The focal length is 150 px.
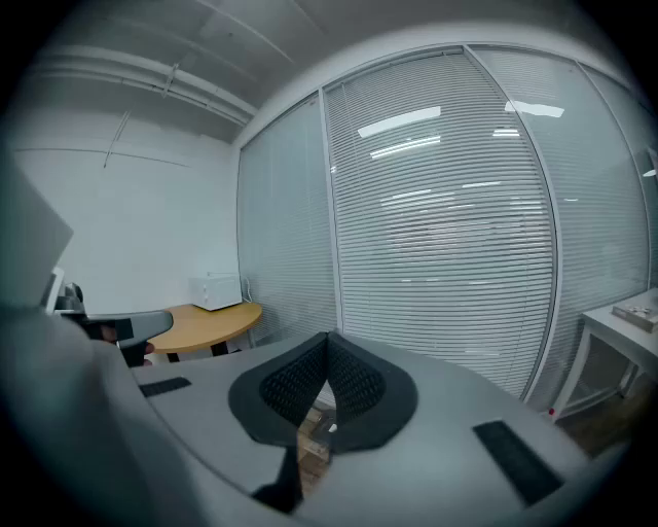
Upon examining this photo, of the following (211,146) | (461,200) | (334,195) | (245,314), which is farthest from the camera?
(211,146)

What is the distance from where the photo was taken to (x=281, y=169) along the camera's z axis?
104.9 centimetres

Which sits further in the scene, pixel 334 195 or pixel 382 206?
pixel 334 195

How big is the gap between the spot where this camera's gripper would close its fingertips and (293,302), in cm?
96.6

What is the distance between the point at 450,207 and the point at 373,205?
1.130ft

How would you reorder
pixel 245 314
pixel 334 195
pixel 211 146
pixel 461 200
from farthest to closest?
pixel 211 146
pixel 245 314
pixel 334 195
pixel 461 200

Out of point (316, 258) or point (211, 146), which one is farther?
point (211, 146)

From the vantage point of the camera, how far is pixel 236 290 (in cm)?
119.8

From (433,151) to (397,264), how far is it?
549 millimetres

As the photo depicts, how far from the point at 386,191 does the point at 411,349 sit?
757 mm

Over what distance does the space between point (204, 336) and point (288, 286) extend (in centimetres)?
58.6

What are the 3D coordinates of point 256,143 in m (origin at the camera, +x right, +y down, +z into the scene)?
(-0.735, -1.182, 1.253)

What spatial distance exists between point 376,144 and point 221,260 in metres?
1.536

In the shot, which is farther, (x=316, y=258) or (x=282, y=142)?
(x=282, y=142)

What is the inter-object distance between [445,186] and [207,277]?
1.626 m

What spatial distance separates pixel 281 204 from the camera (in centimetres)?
105.3

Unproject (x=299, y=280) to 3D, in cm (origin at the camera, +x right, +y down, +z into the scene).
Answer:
(-19.3, 12.2, 97.9)

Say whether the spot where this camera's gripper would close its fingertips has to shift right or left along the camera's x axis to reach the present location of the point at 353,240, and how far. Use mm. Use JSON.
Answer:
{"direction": "right", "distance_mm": 124}

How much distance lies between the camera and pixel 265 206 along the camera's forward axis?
115.0 cm

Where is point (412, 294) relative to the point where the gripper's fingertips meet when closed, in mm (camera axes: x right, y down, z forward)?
(373, 95, 525)

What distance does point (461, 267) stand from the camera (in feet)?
1.717

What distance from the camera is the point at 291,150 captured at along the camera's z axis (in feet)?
3.253

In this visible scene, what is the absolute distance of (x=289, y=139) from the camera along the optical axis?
100.4 centimetres

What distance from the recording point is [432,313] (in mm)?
587

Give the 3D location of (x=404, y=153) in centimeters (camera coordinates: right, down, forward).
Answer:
(35.4, -51.0, 60.9)

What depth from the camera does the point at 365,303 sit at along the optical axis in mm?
751

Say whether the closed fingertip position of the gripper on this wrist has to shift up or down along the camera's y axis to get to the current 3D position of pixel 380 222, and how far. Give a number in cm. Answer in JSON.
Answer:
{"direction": "up", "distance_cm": 23.4}
